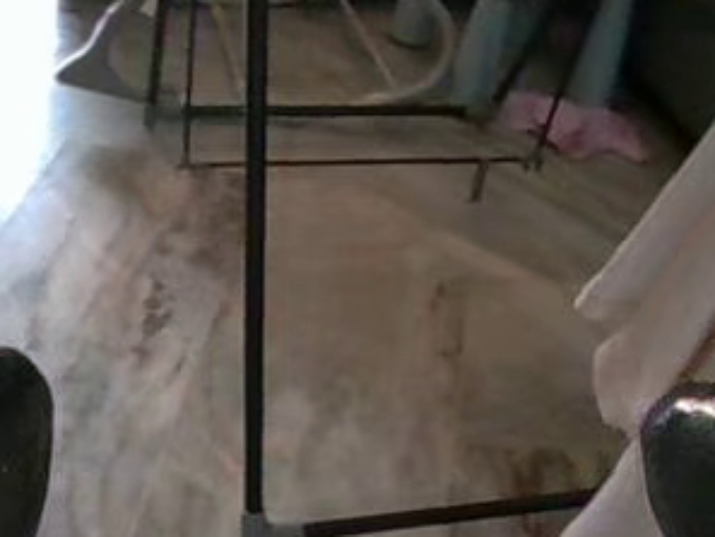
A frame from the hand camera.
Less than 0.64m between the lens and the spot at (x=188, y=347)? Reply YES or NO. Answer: NO
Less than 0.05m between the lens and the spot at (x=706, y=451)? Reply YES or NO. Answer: NO
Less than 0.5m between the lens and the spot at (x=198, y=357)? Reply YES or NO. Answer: NO
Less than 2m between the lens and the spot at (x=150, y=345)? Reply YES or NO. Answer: YES
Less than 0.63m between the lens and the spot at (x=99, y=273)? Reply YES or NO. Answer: NO
